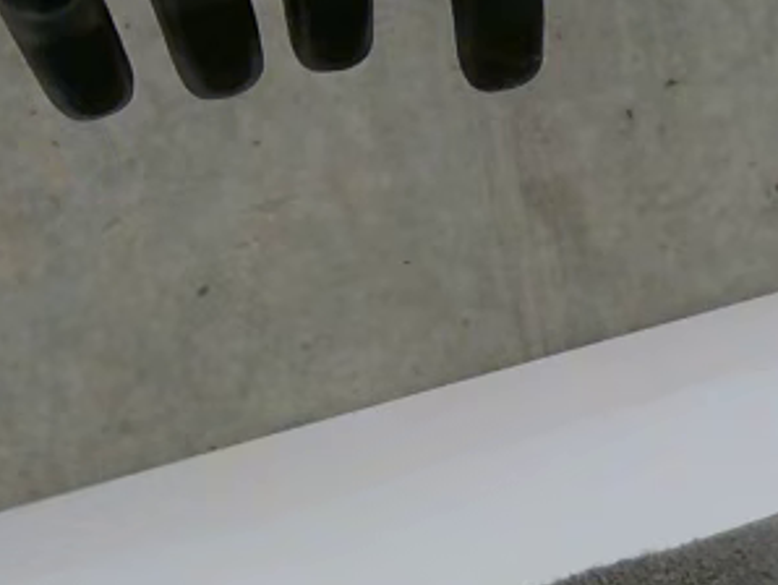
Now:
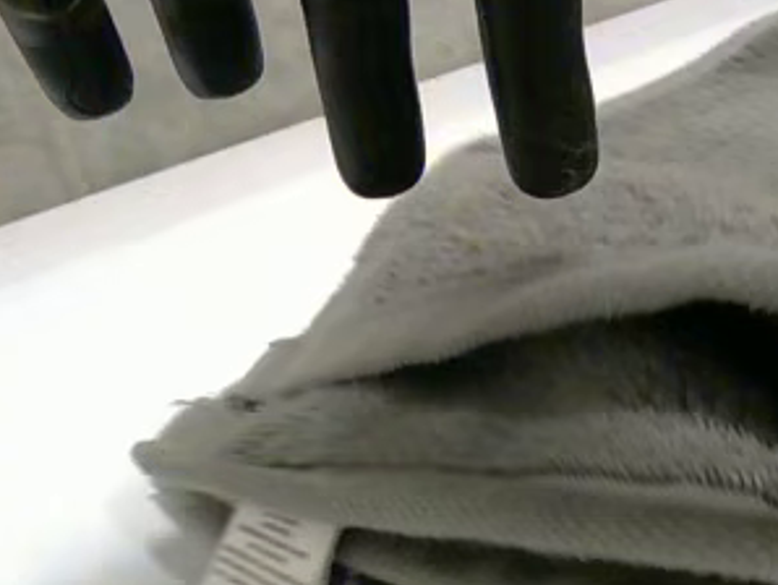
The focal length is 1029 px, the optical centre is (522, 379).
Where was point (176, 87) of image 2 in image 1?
[627, 268]
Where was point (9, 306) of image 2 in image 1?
[525, 457]
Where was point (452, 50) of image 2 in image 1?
out of view
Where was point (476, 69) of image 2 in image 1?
out of view
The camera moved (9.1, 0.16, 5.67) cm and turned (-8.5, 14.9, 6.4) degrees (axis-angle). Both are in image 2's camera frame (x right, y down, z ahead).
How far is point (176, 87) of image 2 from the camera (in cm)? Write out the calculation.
Match in image 1: (627, 268)
Lens distortion: small
Without the rotation = (627, 268) rotated by (8.5, -14.9, -6.4) degrees = (334, 111)
Parallax in x = 334 - 176 = 158 px
Pixels from centre = 334 - 522 = -188 px
Depth = (focal length * move right - pixels from centre * move ahead) / parallax = (1029 * 9.1 - (-188) * 5.67) / 158 = (9363.9 - (-1065.96)) / 158 = 10429.86 / 158 = 66.0 cm
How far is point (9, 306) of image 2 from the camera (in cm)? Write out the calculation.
Match in image 1: (525, 457)
Lens distortion: small
Without the rotation = (525, 457) rotated by (8.5, -14.9, -6.4) degrees = (252, 318)
Parallax in x = 252 - 9 = 243 px
Pixels from centre = 252 - 522 = -270 px
Depth = (focal length * move right - pixels from centre * move ahead) / parallax = (1029 * 9.1 - (-270) * 5.67) / 243 = (9363.9 - (-1530.9)) / 243 = 10894.8 / 243 = 44.8 cm
